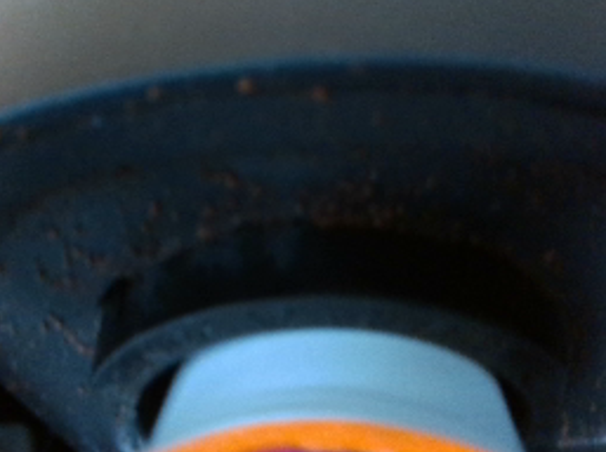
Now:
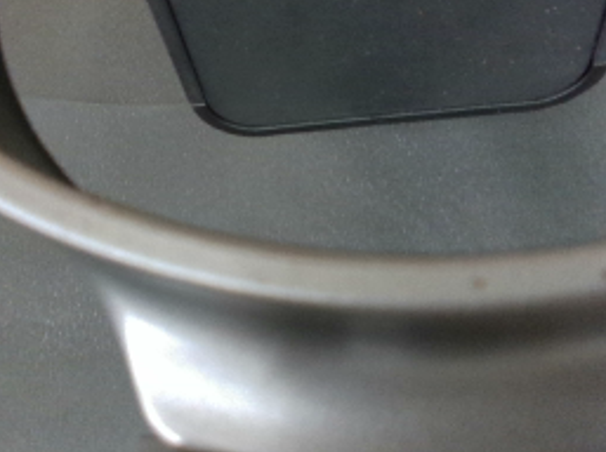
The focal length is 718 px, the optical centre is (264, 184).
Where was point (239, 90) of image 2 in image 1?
out of view
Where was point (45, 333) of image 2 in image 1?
out of view
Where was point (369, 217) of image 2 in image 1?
out of view
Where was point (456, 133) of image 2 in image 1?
out of view
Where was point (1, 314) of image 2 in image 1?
out of view
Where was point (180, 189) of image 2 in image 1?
out of view
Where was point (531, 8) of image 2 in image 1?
out of view
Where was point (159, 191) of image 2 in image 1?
out of view
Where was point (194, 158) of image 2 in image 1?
out of view
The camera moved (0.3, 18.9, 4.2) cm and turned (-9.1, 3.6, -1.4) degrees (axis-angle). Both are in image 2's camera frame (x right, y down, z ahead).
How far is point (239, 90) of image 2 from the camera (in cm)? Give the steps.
Same point in image 1: out of view, so can't triangulate
Depth ≈ 21.4 cm
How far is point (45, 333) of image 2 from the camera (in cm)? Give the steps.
Same point in image 1: out of view, so can't triangulate
Depth ≈ 31.3 cm
